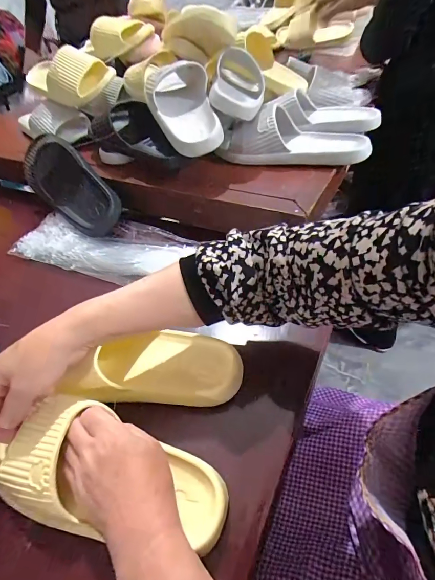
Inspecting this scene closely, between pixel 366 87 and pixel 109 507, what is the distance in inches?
36.60

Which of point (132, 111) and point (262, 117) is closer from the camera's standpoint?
point (262, 117)

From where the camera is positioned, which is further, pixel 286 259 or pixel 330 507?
pixel 330 507

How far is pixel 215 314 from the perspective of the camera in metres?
0.36

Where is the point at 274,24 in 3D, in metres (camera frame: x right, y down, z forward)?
(0.220, -1.025, 1.284)

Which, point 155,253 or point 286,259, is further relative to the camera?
point 155,253

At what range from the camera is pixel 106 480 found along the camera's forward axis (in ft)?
0.86

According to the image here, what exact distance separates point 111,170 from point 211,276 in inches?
17.09

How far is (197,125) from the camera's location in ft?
1.76

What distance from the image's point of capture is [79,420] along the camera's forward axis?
0.992 feet

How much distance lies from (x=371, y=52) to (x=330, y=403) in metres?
0.76

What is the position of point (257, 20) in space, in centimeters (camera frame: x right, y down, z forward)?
(16.6, -111.6, 137.6)

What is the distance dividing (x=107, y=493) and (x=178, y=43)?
0.76 m

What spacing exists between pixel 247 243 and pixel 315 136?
395 mm

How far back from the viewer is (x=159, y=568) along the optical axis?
0.748 ft

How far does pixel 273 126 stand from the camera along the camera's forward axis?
56.1 centimetres

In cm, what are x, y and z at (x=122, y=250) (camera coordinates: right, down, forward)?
(-15.7, -6.4, 54.6)

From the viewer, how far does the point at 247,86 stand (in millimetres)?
718

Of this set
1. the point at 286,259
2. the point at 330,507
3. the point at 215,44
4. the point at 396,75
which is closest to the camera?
the point at 286,259

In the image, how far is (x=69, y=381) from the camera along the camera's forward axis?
0.35m

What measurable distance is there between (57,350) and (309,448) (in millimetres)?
434

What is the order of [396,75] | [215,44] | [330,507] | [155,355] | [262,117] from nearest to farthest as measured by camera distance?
1. [155,355]
2. [330,507]
3. [262,117]
4. [215,44]
5. [396,75]

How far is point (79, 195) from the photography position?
0.59 metres
